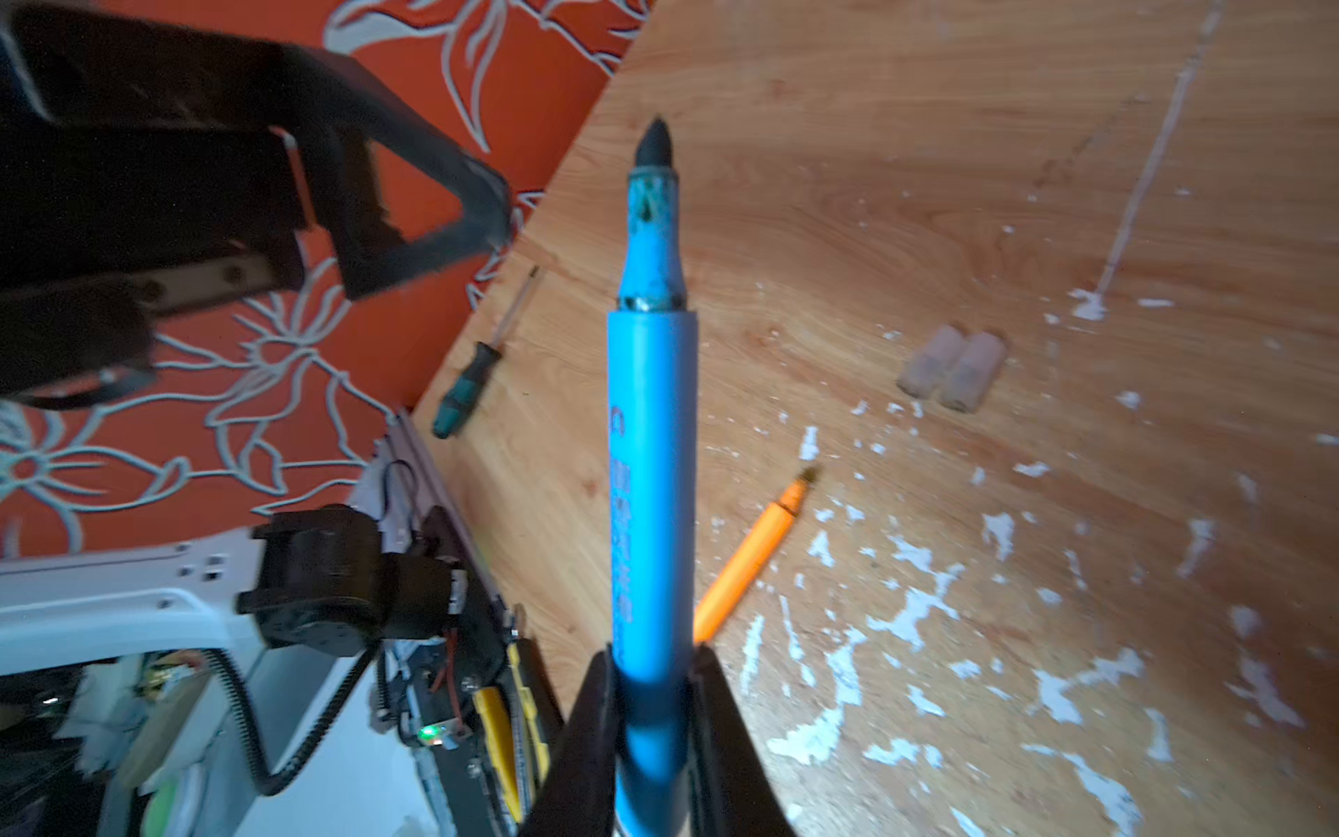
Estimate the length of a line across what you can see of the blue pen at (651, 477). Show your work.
True size ≈ 1.4 cm
Endpoints: (611, 478), (695, 476)
Size in pixels = sqrt((695 - 611)^2 + (478 - 476)^2) = 84 px
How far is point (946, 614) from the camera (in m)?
0.21
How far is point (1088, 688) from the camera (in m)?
0.18
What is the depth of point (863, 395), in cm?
26.7
